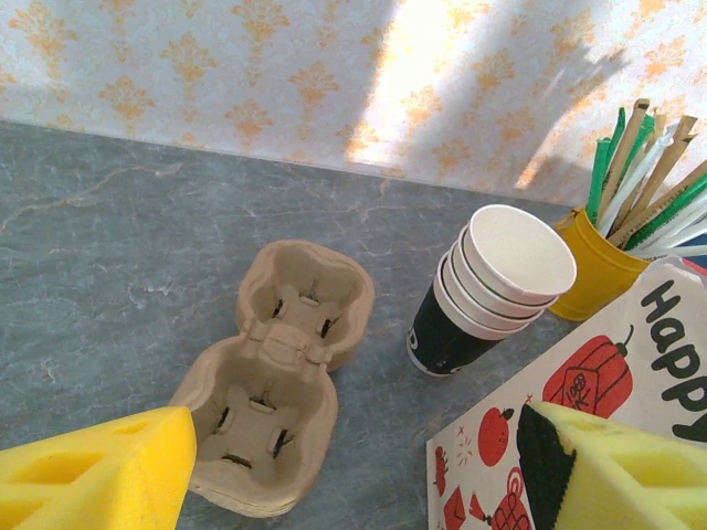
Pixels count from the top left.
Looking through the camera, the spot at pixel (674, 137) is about 46.2 cm away.
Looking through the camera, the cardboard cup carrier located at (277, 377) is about 31.7 cm away.
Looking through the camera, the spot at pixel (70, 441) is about 7.5 cm away.
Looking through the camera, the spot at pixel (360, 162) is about 61.5 cm away.
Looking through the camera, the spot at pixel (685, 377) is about 16.1 cm away.
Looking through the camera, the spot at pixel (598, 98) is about 58.3 cm away.
